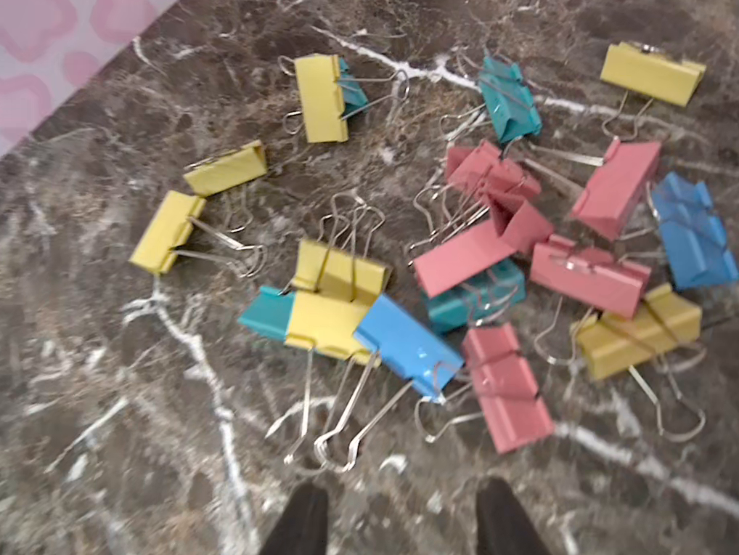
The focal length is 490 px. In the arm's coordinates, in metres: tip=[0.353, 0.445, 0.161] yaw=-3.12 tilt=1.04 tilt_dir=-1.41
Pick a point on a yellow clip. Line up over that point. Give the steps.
Yellow clip: pixel (639, 70)
Going straight down, the gripper lands at: (474, 539)
Gap right in the picture ≈ 0.117 m
Gap up in the picture ≈ 0.220 m
Picture right, in the arm's axes = (cos(yaw), sin(yaw)) = (cos(-3.12), sin(-3.12)) = (-1.000, -0.022)
Picture up, in the arm's axes = (-sin(yaw), cos(yaw)) = (0.022, -1.000)
Move = gap right × picture right + gap up × picture up = 0.117 × (-1.000, -0.022) + 0.220 × (0.022, -1.000) = (-0.112, -0.223) m
New position = tip + move = (0.353, 0.445) + (-0.112, -0.223) = (0.241, 0.222) m
Distance to move = √((-0.112)² + (-0.223)²) = 0.250 m
Lined up before moving (within 0.02 m)? 0.250 ≥ 0.02, so no
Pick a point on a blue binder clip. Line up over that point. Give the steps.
Blue binder clip: pixel (682, 205)
Going straight down, the gripper lands at: (474, 539)
Gap right in the picture ≈ 0.115 m
Gap up in the picture ≈ 0.131 m
Picture right, in the arm's axes = (cos(yaw), sin(yaw)) = (cos(-3.12), sin(-3.12)) = (-1.000, -0.022)
Picture up, in the arm's axes = (-sin(yaw), cos(yaw)) = (0.022, -1.000)
Move = gap right × picture right + gap up × picture up = 0.115 × (-1.000, -0.022) + 0.131 × (0.022, -1.000) = (-0.112, -0.134) m
New position = tip + move = (0.353, 0.445) + (-0.112, -0.134) = (0.241, 0.311) m
Distance to move = √((-0.112)² + (-0.134)²) = 0.175 m
Lined up before moving (within 0.02 m)? 0.175 ≥ 0.02, so no
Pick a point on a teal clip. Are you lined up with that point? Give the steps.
Teal clip: pixel (493, 290)
Going straight down, the gripper lands at: (474, 539)
Gap right in the picture ≈ 0.020 m
Gap up in the picture ≈ 0.100 m
Picture right, in the arm's axes = (cos(yaw), sin(yaw)) = (cos(-3.12), sin(-3.12)) = (-1.000, -0.022)
Picture up, in the arm's axes = (-sin(yaw), cos(yaw)) = (0.022, -1.000)
Move = gap right × picture right + gap up × picture up = 0.020 × (-1.000, -0.022) + 0.100 × (0.022, -1.000) = (-0.018, -0.100) m
New position = tip + move = (0.353, 0.445) + (-0.018, -0.100) = (0.335, 0.345) m
Distance to move = √((-0.018)² + (-0.100)²) = 0.102 m
Lined up (within 0.02 m)? 0.102 ≥ 0.02, so no
